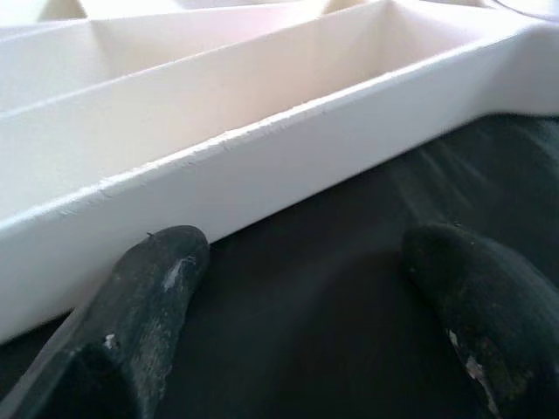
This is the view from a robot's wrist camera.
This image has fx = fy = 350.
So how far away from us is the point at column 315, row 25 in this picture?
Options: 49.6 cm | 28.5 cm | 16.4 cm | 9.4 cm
16.4 cm
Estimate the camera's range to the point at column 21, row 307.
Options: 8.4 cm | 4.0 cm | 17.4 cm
8.4 cm
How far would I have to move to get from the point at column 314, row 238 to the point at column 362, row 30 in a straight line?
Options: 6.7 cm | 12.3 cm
12.3 cm
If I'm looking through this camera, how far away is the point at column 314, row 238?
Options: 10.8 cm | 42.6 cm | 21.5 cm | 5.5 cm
10.8 cm
